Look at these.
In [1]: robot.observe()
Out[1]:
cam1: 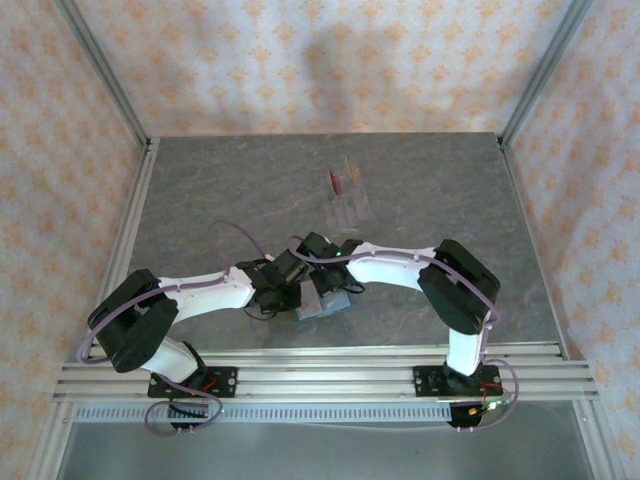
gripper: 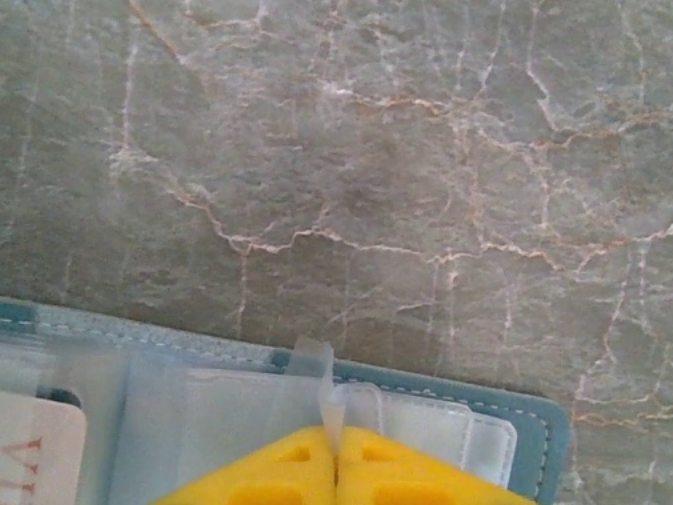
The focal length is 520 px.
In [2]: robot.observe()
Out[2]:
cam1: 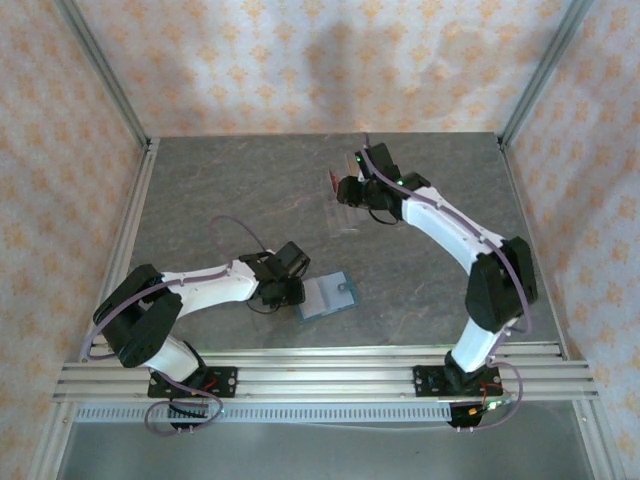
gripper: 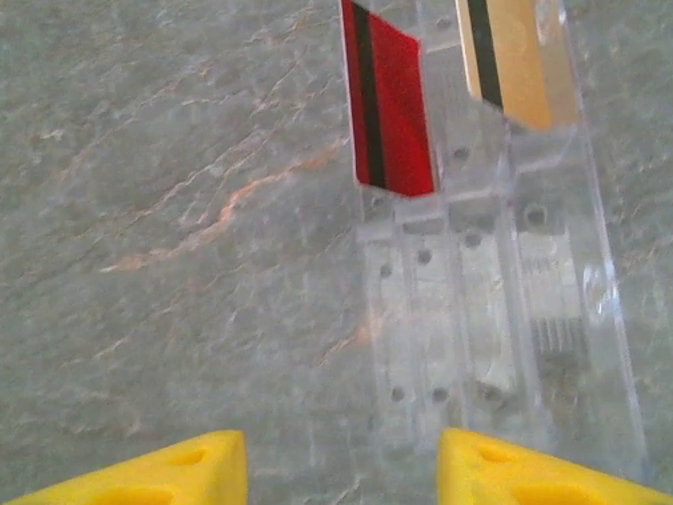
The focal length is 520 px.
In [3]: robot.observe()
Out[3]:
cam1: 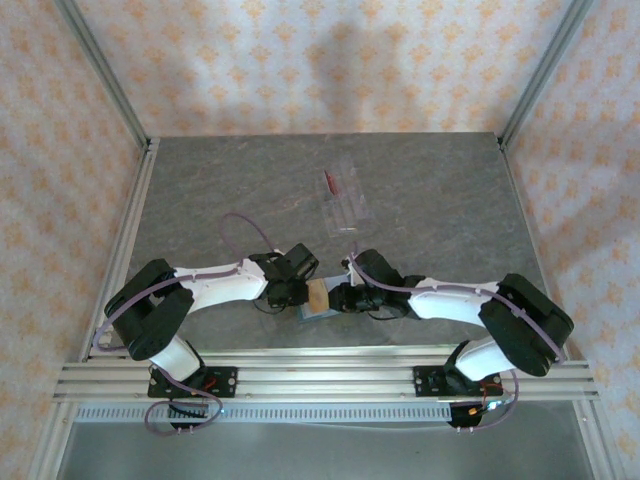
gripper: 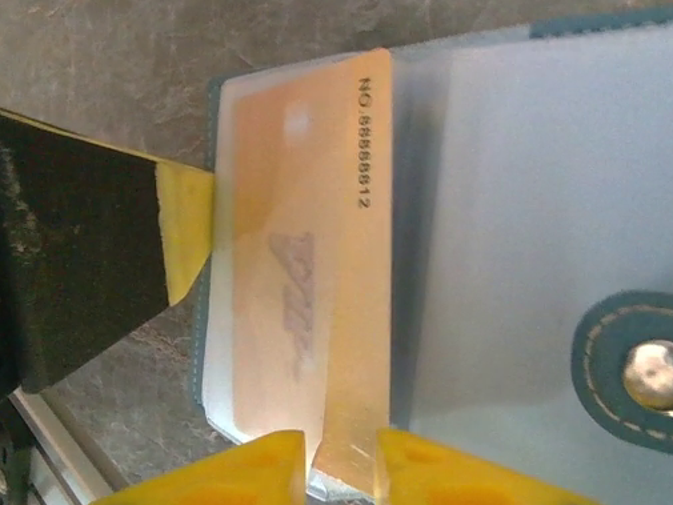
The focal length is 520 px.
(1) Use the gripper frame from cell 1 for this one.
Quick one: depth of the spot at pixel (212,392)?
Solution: About 3.7 inches.
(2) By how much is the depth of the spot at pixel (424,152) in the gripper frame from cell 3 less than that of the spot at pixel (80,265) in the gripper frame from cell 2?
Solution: 9.5 inches.
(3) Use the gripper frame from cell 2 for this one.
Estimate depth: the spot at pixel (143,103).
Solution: About 13.8 inches.
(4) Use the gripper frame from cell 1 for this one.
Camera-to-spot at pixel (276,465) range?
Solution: About 3.0 inches.
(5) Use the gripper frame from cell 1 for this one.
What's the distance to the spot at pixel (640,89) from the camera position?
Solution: About 3.8 inches.
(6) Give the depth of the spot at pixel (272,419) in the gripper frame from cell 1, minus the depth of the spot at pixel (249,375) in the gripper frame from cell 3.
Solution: -1.5 inches.
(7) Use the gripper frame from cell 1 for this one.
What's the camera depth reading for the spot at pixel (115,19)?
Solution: About 3.5 inches.
